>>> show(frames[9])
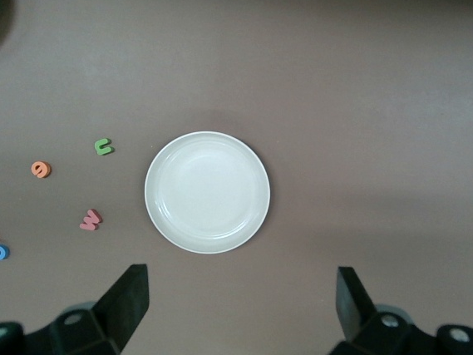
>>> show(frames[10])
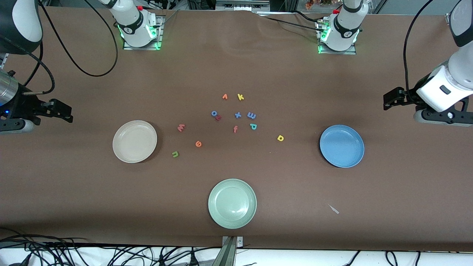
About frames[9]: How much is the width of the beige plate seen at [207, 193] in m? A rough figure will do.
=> Around 0.20 m
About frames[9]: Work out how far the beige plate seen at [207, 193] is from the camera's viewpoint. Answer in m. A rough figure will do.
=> Around 0.53 m
